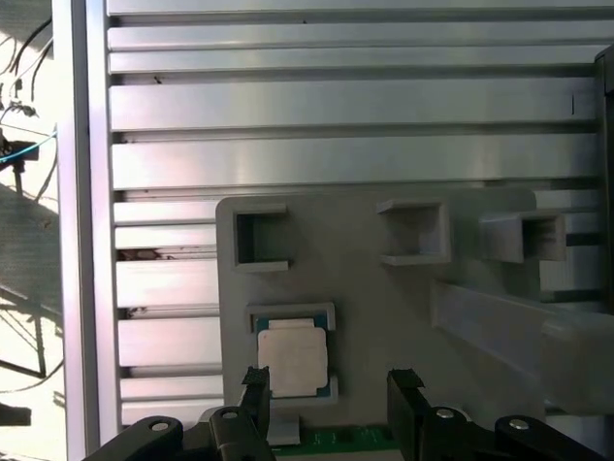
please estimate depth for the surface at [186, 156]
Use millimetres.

~260 millimetres

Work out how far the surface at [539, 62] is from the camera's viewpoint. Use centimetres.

~26.8 centimetres

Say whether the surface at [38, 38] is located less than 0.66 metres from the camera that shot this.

no

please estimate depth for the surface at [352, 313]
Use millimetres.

~255 millimetres

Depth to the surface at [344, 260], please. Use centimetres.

~25.5 centimetres

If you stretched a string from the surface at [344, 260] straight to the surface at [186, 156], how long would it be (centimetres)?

~12.7 centimetres

